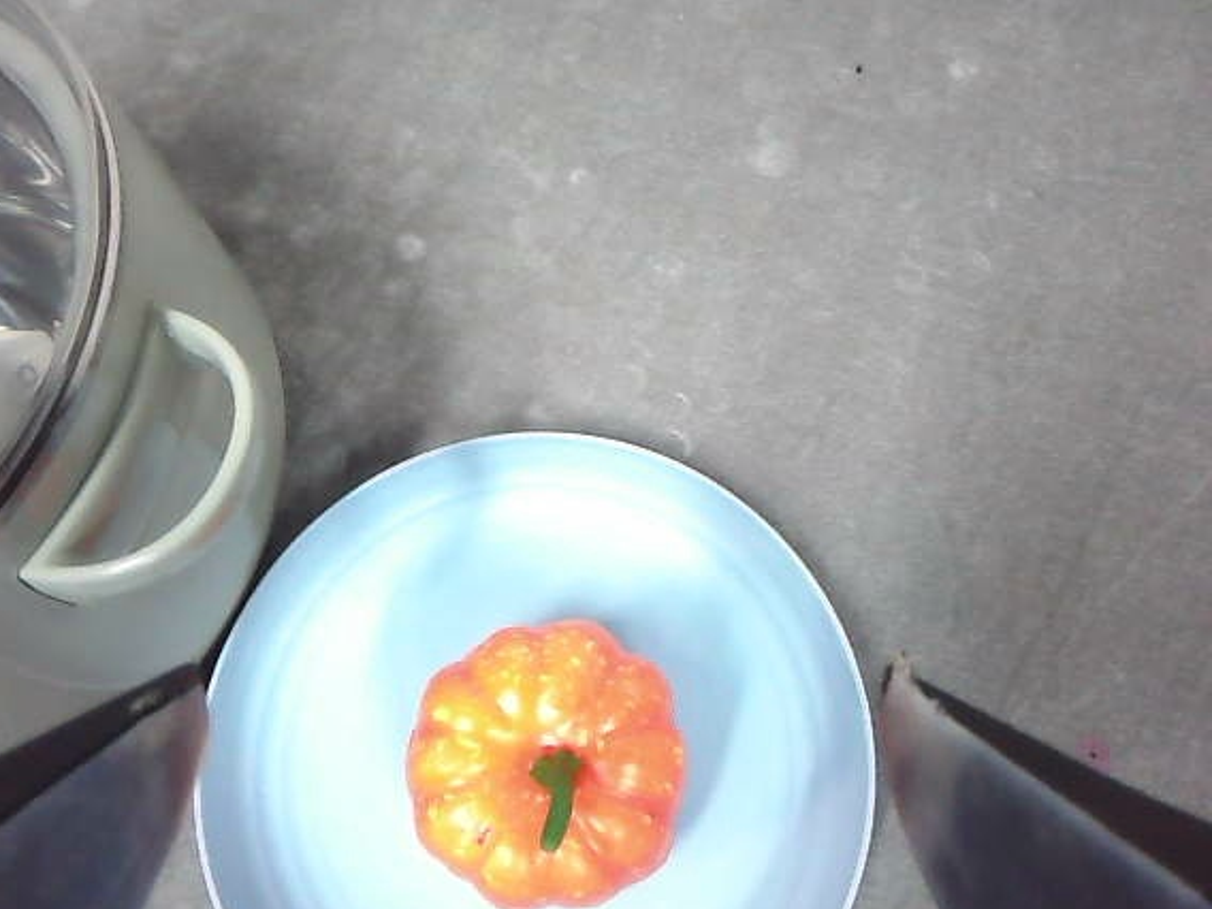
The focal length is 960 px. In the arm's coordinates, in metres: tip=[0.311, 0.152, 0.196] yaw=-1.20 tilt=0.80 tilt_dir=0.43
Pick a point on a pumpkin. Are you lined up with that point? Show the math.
Pumpkin: pixel (549, 760)
Spot straight below the gripper: (565, 804)
Error right in the image: about -0.005 m
Error up in the image: about 0.010 m
Image right, in the arm's axes = (cos(yaw), sin(yaw)) = (cos(-1.20), sin(-1.20)) = (0.362, -0.932)
Image up, in the arm's axes = (-sin(yaw), cos(yaw)) = (0.932, 0.362)
Move = error right * image right + error up * image up = -0.005 * (0.362, -0.932) + 0.010 * (0.932, 0.362) = (0.008, 0.008) m
Goal = tip + move = (0.311, 0.152) + (0.008, 0.008) = (0.319, 0.160) m
Distance to move = sqrt(0.008^2 + 0.008^2) = 0.011 m
Lined up (within 0.02 m)? 0.011 < 0.02, so yes
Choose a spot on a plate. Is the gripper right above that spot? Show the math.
Plate: pixel (743, 615)
Spot straight below the gripper: (565, 804)
Error right in the image: about 0.056 m
Error up in the image: about 0.065 m
Image right, in the arm's axes = (cos(yaw), sin(yaw)) = (cos(-1.20), sin(-1.20)) = (0.362, -0.932)
Image up, in the arm's axes = (-sin(yaw), cos(yaw)) = (0.932, 0.362)
Move = error right * image right + error up * image up = 0.056 * (0.362, -0.932) + 0.065 * (0.932, 0.362) = (0.081, -0.029) m
Goal = tip + move = (0.311, 0.152) + (0.081, -0.029) = (0.392, 0.123) m
Distance to move = sqrt(0.081^2 + (-0.029)^2) = 0.086 m
Lined up (within 0.02 m)? 0.086 >= 0.02, so no
